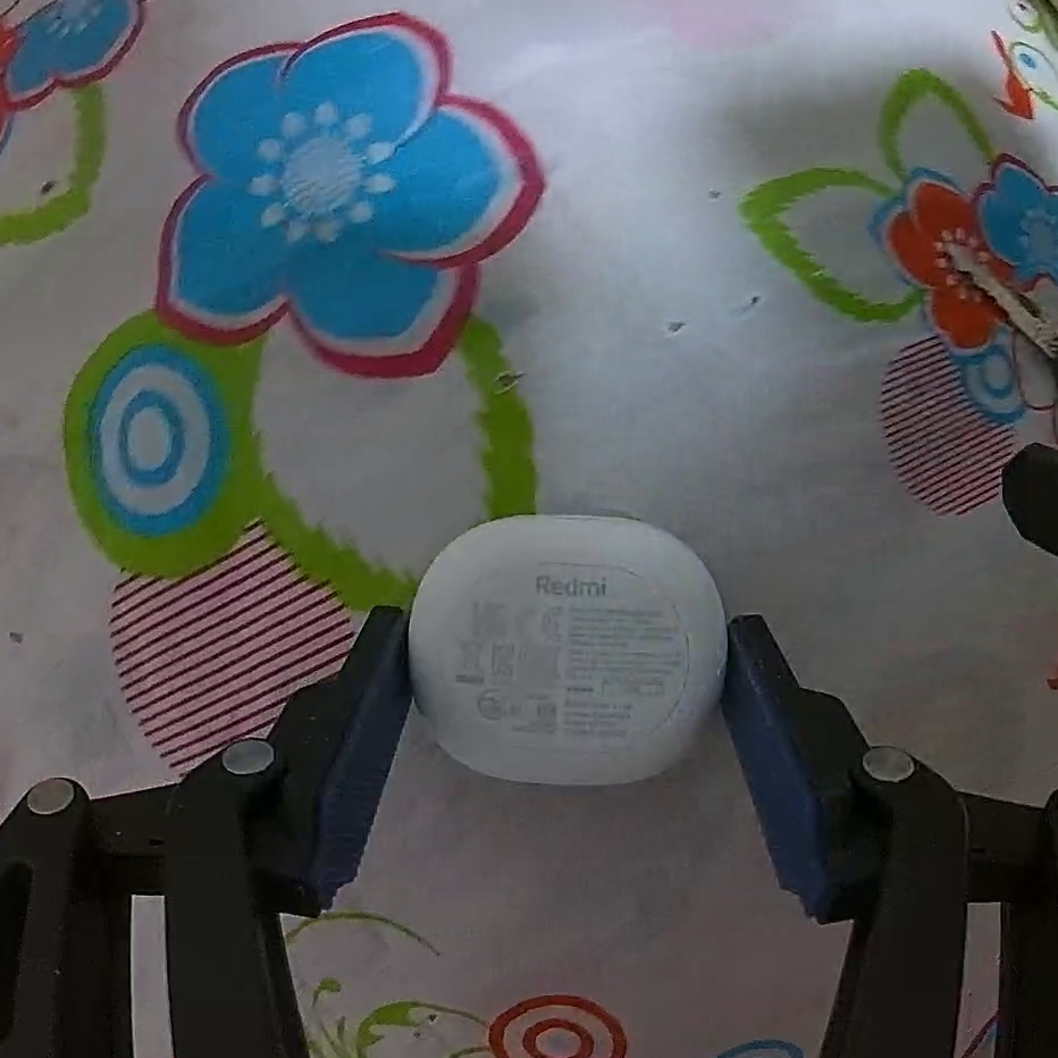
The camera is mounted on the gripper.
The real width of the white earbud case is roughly 5.1 centimeters.
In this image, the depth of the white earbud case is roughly 10.4 centimeters.
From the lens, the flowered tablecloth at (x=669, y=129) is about 13.8 centimeters away.
